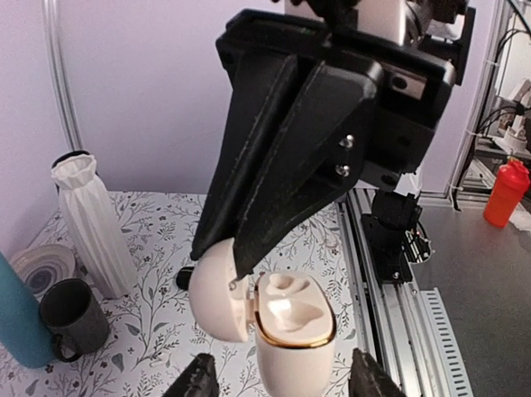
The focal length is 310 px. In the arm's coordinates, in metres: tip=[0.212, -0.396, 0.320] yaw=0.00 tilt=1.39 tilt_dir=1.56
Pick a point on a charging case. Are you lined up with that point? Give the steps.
Charging case: pixel (290, 314)
Spot straight below the gripper: (283, 367)
Offset right in the picture ~ 0.001 m
Offset up in the picture ~ 0.006 m
Picture right, in the arm's axes = (cos(yaw), sin(yaw)) = (cos(0.00), sin(0.00)) = (1.000, 0.000)
Picture up, in the arm's axes = (-sin(yaw), cos(yaw)) = (0.000, 1.000)
Move = offset right * picture right + offset up * picture up = 0.001 * (1.000, 0.000) + 0.006 * (0.000, 1.000) = (0.001, 0.006) m
New position = tip + move = (0.212, -0.396) + (0.001, 0.006) = (0.213, -0.390) m
Length of the move = sqrt(0.001**2 + 0.006**2) = 0.006 m
Lined up (within 0.02 m)? 0.006 < 0.02, so yes
